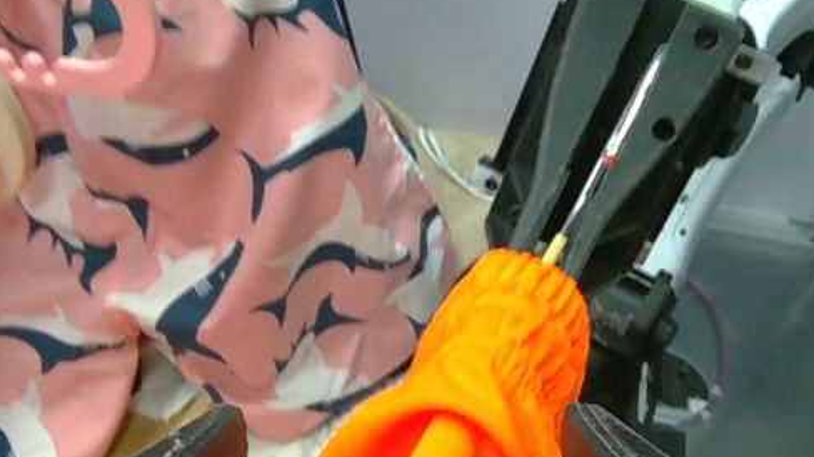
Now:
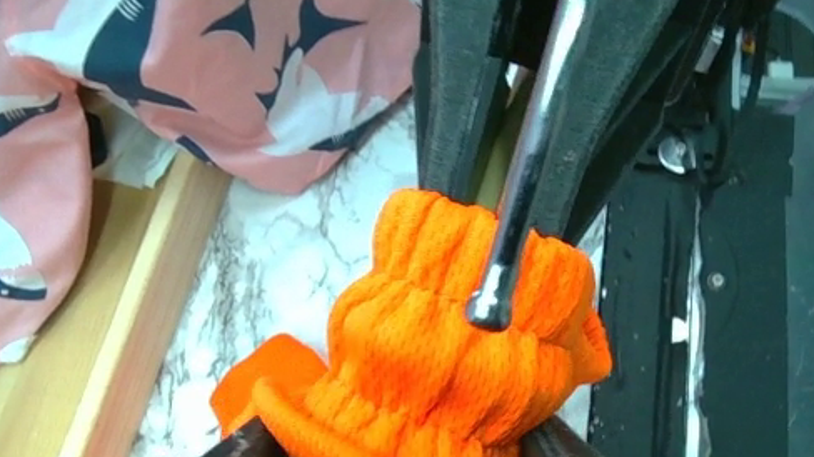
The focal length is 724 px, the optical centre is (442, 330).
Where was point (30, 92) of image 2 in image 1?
[109, 333]
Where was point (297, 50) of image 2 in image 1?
[310, 333]
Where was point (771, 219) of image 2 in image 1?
out of view
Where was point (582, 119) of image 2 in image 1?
moved
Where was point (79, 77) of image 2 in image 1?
[149, 328]
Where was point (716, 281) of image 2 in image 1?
out of view
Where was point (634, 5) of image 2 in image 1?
moved
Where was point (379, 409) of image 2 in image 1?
moved
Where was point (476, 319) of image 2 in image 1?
moved
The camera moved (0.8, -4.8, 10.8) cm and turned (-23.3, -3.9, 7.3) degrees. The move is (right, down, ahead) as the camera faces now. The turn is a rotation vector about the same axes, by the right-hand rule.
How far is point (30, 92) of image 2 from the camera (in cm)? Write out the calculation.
Match in image 1: (109, 333)
Lens distortion: small
Without the rotation = (109, 333) rotated by (23.3, 3.9, -7.3) degrees = (130, 70)
Disparity in x = 130 − 30 = 100 px
Pixels from centre = 130 − 442 = -312 px
Depth = (focal length × move right − pixels from centre × move ahead) ÷ disparity = (724 × 0.8 − (-312) × 10.8) ÷ 100 = (579.2 − (-3369.6)) ÷ 100 = 3948.8 ÷ 100 = 39.5 cm
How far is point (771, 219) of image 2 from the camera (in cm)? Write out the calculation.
Match in image 1: out of view, so can't triangulate
Depth ≈ 49.4 cm
